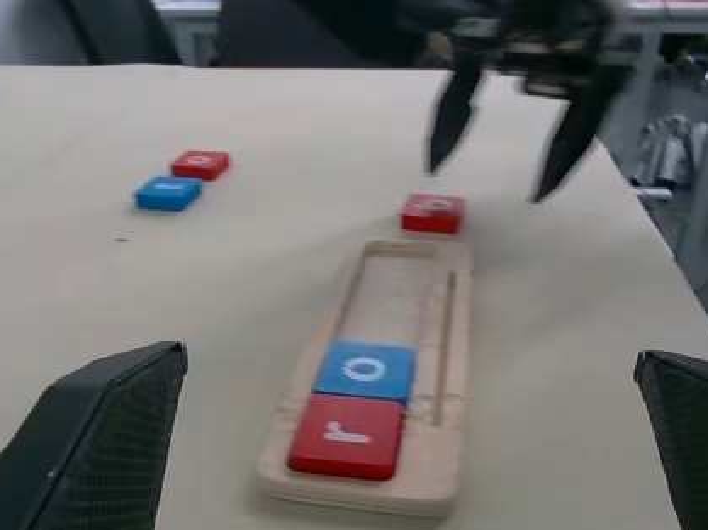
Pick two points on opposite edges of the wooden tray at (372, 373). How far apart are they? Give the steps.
True span ≈ 6.3 cm
Opposite edges: (297, 366), (466, 382)
Span in the image = sqrt((466 - 297)^2 + (382 - 366)^2) = 170 px
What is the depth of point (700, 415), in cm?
8.5
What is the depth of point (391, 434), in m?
0.21
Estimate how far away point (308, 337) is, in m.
0.29
